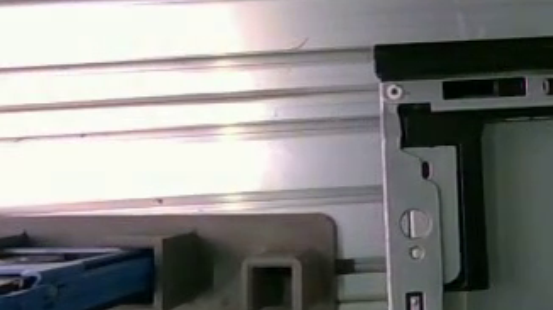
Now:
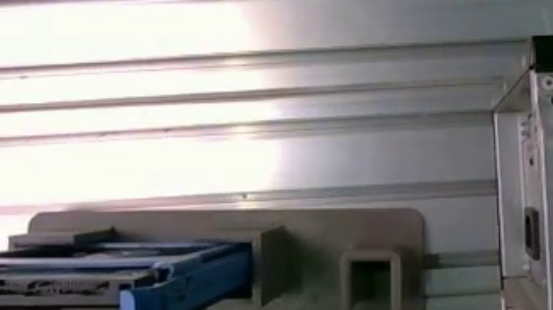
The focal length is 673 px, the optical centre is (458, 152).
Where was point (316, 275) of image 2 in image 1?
[227, 280]
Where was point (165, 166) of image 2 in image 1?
[80, 171]
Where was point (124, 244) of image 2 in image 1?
[31, 250]
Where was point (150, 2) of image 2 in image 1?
[66, 7]
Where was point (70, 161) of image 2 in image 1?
out of view
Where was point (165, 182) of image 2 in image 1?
[80, 186]
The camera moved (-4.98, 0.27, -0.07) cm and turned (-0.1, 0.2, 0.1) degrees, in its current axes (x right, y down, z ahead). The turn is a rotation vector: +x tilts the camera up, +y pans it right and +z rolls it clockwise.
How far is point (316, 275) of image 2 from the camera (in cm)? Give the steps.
In image 1: (227, 280)
Lens distortion: small
Corrected for the turn = (227, 280) rotated by (0.1, -0.2, -0.1) degrees = (225, 279)
Disparity in x = 225 - 316 = -91 px
Pixels from centre = 225 - 458 = -233 px
Depth = (focal length × move right - pixels from centre × move ahead) / disparity = (673 × (-4.98) - (-233) × (-0.07)) / (-91) = (-3351.54 - 16.31) / (-91) = -3367.85 / (-91) = 37.0 cm
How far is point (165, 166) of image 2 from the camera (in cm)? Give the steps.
In image 1: (80, 171)
Lens distortion: small
Corrected for the turn = (80, 171) rotated by (0.1, -0.2, -0.1) degrees = (77, 171)
Disparity in x = 77 - 165 = -88 px
Pixels from centre = 77 - 458 = -381 px
Depth = (focal length × move right - pixels from centre × move ahead) / disparity = (673 × (-4.98) - (-381) × (-0.07)) / (-88) = (-3351.54 - 26.67) / (-88) = -3378.21 / (-88) = 38.4 cm
